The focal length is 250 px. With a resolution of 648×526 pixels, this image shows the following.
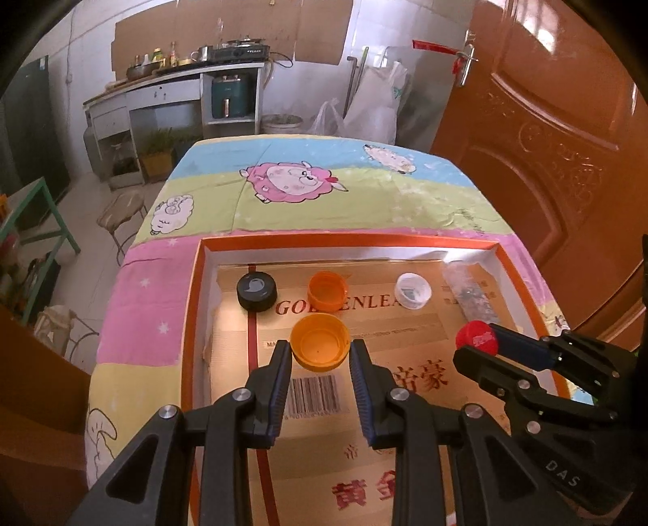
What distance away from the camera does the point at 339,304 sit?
178 millimetres

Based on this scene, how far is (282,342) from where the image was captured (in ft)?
0.377

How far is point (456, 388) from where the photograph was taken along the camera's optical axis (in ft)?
0.508

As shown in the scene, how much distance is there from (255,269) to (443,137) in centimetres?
93.3

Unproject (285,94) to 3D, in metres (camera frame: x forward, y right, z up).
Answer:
(1.379, -0.255, 1.331)

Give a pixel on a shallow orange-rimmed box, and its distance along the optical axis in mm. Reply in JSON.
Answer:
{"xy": [195, 324], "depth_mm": 143}

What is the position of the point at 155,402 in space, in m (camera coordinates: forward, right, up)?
(0.122, -0.108, -0.078)

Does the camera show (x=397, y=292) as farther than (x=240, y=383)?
Yes

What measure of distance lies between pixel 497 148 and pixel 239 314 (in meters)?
0.801

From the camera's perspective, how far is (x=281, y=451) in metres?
0.120

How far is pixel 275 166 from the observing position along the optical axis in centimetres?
31.3

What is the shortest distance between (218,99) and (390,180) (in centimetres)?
139.0

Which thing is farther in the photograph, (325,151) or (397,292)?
(325,151)

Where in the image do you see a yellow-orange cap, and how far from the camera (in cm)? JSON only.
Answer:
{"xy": [320, 342], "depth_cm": 12.6}

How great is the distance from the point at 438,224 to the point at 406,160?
0.622ft

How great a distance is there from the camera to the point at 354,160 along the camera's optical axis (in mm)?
352

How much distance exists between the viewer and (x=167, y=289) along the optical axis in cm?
17.4

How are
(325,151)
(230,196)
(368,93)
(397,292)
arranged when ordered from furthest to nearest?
(368,93)
(325,151)
(230,196)
(397,292)

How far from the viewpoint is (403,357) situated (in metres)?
0.167
